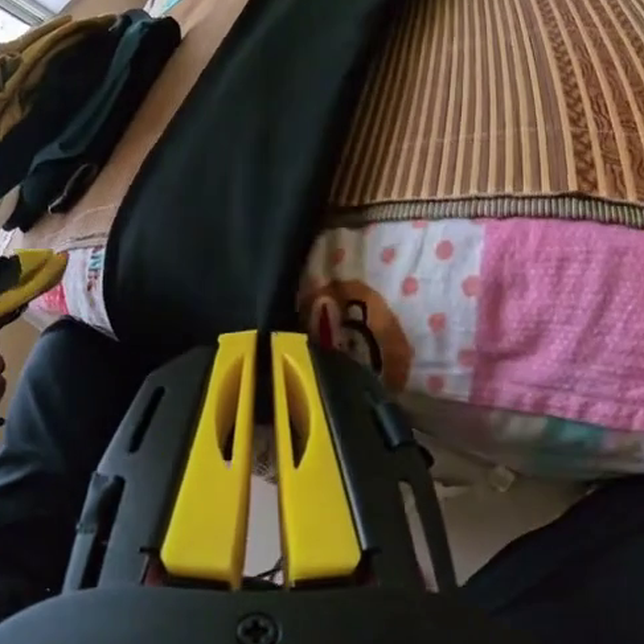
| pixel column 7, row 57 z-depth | 31.8 cm |
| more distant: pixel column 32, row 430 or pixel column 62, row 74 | pixel column 62, row 74 |
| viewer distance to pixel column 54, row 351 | 37.2 cm |
